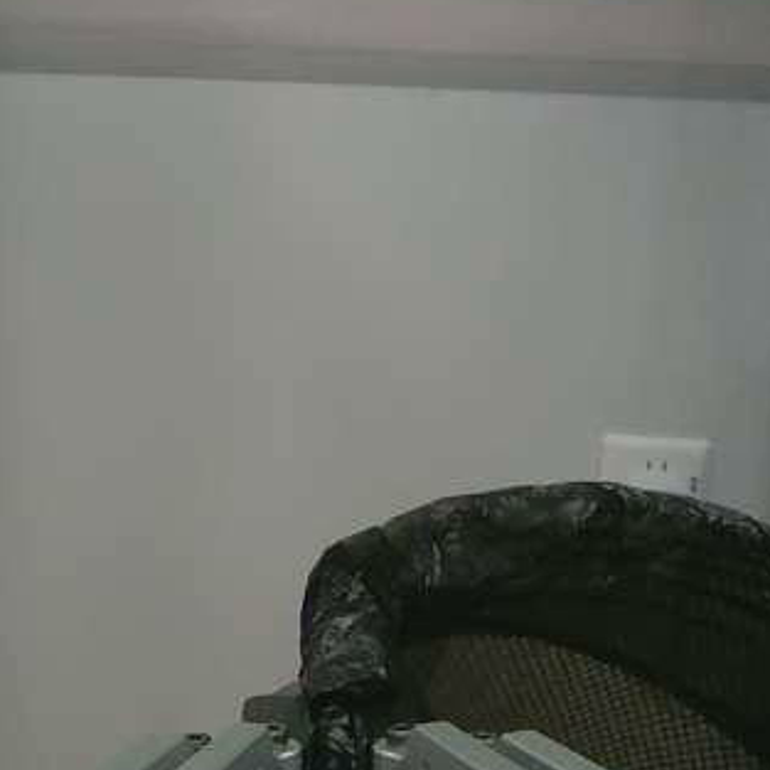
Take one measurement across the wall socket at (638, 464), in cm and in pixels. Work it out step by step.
True span ≈ 8.1 cm
Edge pixels: (600, 462), (706, 468)
Span in pixels = √((706 − 600)² + (468 − 462)²) = 106 px
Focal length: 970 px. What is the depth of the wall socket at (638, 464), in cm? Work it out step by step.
Depth = focal length × true span / span in pixels = 970 × 8.1 / 106 = 74.1 cm
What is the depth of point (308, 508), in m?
0.79
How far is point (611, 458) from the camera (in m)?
0.76
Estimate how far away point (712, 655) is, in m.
0.28
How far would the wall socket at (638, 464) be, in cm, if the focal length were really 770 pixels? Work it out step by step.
Depth = focal length × true span / span in pixels = 770 × 8.1 / 106 = 58.8 cm
